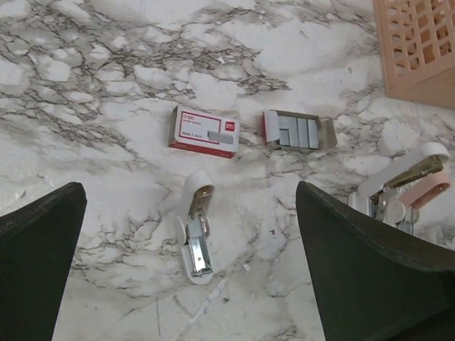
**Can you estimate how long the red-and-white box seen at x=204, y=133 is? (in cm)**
7.0 cm end to end.

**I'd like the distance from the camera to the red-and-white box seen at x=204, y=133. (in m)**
Around 0.360 m.

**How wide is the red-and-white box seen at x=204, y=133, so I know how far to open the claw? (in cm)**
4.0 cm, roughly.

